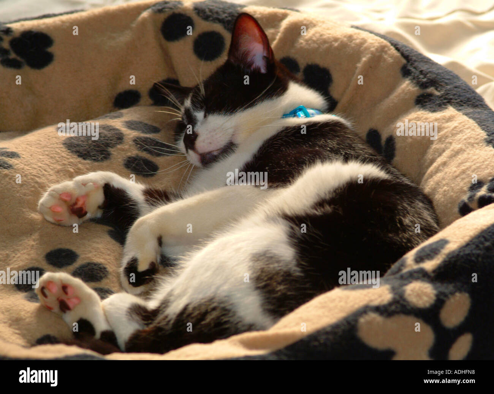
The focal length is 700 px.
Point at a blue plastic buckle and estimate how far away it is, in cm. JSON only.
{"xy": [302, 113], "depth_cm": 53.6}
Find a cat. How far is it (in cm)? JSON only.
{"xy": [238, 220], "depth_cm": 47.4}
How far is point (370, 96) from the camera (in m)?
0.600
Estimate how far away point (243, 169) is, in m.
0.516
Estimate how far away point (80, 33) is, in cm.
63.7
